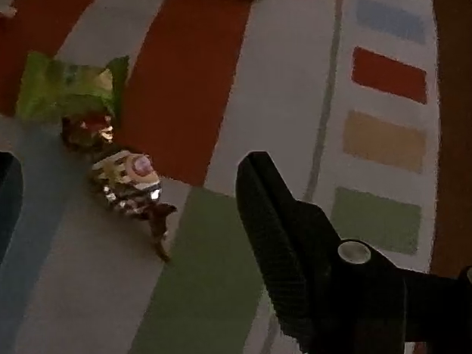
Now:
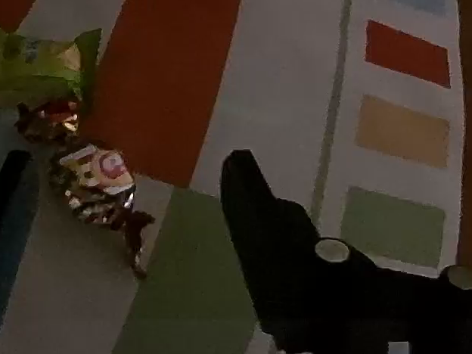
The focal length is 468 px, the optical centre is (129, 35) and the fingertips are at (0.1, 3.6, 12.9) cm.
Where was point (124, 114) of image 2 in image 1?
[148, 125]
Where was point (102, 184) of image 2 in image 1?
[134, 181]
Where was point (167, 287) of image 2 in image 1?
[187, 270]
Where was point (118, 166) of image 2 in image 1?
[146, 167]
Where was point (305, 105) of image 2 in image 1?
[300, 119]
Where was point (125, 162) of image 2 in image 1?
[152, 163]
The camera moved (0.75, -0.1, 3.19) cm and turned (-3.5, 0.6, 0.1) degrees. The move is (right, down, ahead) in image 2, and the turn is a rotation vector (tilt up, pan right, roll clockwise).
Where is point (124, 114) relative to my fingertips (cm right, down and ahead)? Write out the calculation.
In image 1: (148, 125)
Lens distortion: small
With the camera's turn undone = (148, 125) rotated by (3.5, -0.6, -0.1) degrees = (143, 96)
Shift in x = 143 - 124 = 19 px
Pixels from centre = 143 - 129 = 14 px
Depth = (focal length * move right - pixels from centre * move ahead) / shift = (468 * 0.75 - 14 * 3.19) / 19 = (351 - 44.66) / 19 = 306.34 / 19 = 16.1 cm
Right of the camera = (x - centre x) * depth / focal length = (124 - 129) * 16.1 / 468 = -0.2 cm
Down from the camera = (y - centre y) * depth / focal length = (114 - 35) * 16.1 / 468 = 2.7 cm
From the fingertips = (right, down, depth) - fingertips = (-0.2, 2.7, 16.1) - (0.1, 3.6, 12.9) = (-0.3, -0.9, 3.2) cm
Between the fingers? no
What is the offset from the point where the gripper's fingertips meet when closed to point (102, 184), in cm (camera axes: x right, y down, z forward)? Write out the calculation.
In image 1: (134, 181)
Lens distortion: small
With the camera's turn undone = (134, 181) rotated by (3.5, -0.6, -0.1) degrees = (129, 150)
Shift in y = 150 - 184 = -34 px
Pixels from centre = 150 - 35 = 115 px
Depth = (focal length * move down - pixels from centre * move ahead) / shift = (468 * (-0.1) - 115 * 3.19) / (-34) = (-46.8 - 366.85) / (-34) = -413.65 / (-34) = 12.2 cm
Right of the camera = (x - centre x) * depth / focal length = (102 - 129) * 12.2 / 468 = -0.7 cm
Down from the camera = (y - centre y) * depth / focal length = (184 - 35) * 12.2 / 468 = 3.9 cm
From the fingertips = (right, down, depth) - fingertips = (-0.7, 3.9, 12.2) - (0.1, 3.6, 12.9) = (-0.8, 0.3, -0.7) cm
Between the fingers? yes
